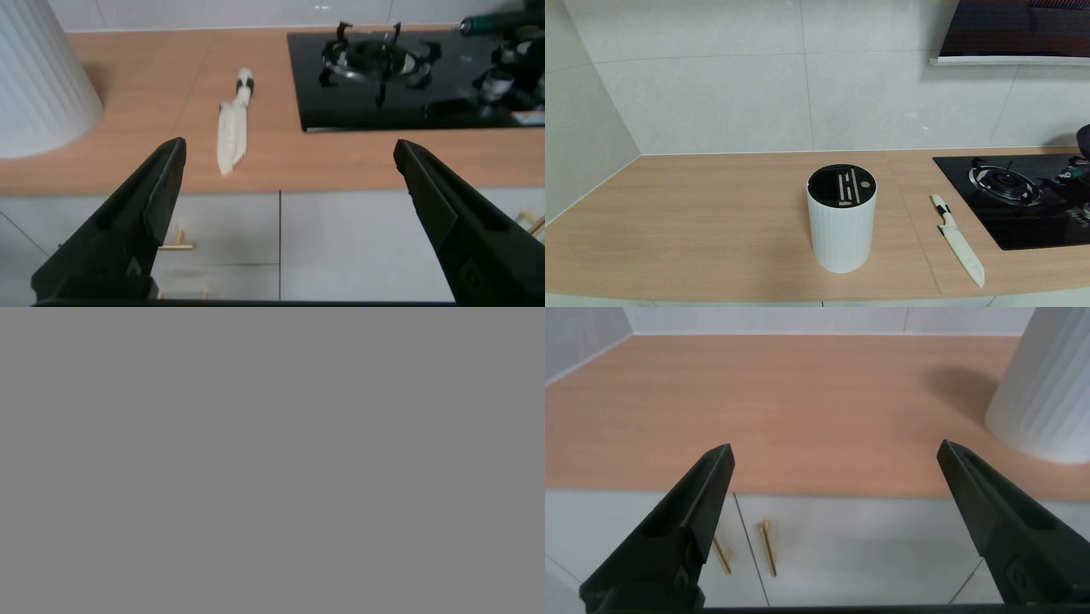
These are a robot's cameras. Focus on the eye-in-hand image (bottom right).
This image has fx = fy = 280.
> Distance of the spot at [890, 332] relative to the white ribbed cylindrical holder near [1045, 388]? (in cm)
53.8
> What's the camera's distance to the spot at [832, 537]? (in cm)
41.9
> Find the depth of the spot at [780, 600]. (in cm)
64.8
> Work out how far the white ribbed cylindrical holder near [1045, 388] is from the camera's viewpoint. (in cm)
32.5
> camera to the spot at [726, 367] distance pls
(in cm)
61.7
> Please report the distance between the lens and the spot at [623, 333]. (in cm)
76.3
